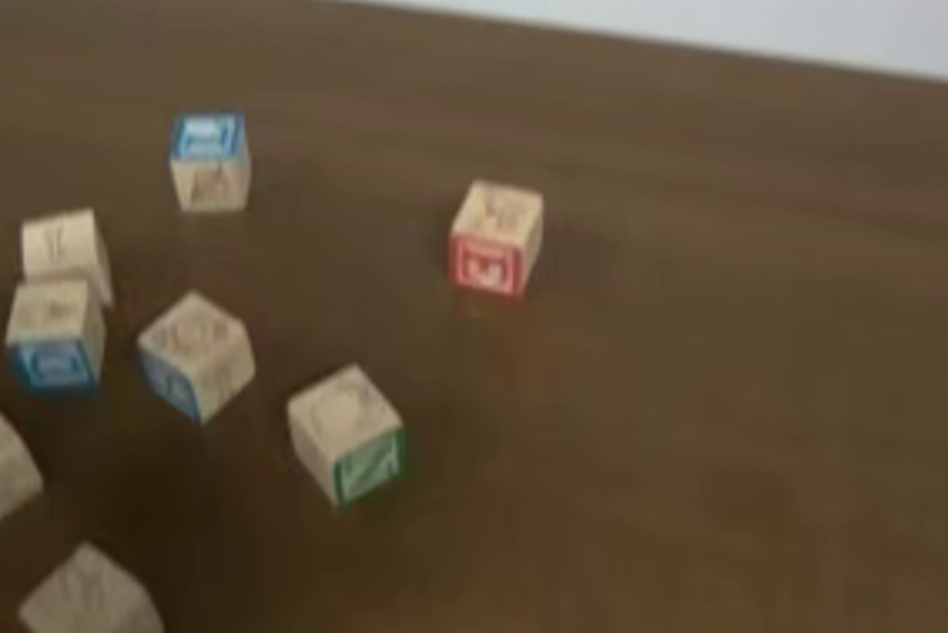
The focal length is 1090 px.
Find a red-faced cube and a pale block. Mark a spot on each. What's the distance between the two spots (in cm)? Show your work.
Red-faced cube: pixel (500, 216), depth ≈ 43.8 cm
Pale block: pixel (92, 617), depth ≈ 33.4 cm
Offset in the image plane ≈ 19.6 cm
Depth offset = 43.8 - 33.4 = 10.4 cm
Straight-line distance = sqrt(offset in the image plane^2 + depth offset^2) = sqrt(19.6^2 + 10.4^2) = 22.2 cm
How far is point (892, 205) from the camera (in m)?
0.465
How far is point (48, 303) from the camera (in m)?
0.428
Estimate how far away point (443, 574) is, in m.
0.367
